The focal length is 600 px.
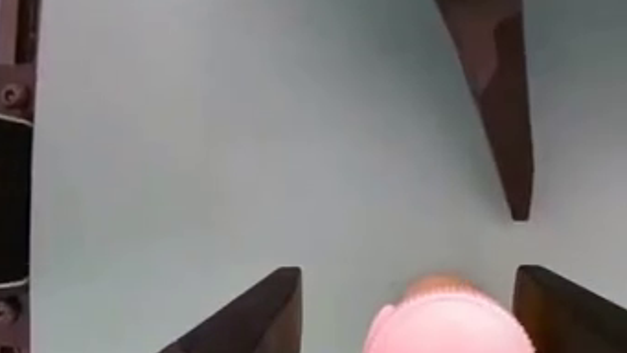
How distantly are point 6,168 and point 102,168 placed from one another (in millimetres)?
23

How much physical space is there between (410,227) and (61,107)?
0.101 m

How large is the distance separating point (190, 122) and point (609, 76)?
0.356 ft

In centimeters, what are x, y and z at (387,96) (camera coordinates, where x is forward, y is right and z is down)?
(15.3, 1.9, -2.1)

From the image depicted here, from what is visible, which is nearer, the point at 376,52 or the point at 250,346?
the point at 250,346

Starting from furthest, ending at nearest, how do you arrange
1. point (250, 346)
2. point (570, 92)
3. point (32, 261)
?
point (32, 261) → point (570, 92) → point (250, 346)

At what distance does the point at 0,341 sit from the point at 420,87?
135mm

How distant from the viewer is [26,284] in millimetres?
159

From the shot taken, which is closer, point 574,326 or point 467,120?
point 574,326

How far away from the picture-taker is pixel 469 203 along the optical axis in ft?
0.482

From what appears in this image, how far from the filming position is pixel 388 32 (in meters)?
0.154

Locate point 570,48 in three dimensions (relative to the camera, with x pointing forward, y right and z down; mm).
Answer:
(146, 65, -32)

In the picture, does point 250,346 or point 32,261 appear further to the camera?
point 32,261

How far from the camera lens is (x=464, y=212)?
14.7 cm

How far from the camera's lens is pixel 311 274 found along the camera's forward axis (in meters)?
0.153

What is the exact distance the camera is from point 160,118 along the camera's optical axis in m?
0.163

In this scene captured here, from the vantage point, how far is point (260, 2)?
161 millimetres

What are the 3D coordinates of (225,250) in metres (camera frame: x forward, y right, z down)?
(0.158, -0.023, 0.020)

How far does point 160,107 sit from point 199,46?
0.019 meters

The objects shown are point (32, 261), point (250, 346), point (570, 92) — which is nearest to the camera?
point (250, 346)

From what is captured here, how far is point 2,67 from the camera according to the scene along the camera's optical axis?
16.8 centimetres

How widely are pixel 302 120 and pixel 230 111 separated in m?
0.020

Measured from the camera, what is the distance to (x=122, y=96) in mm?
166
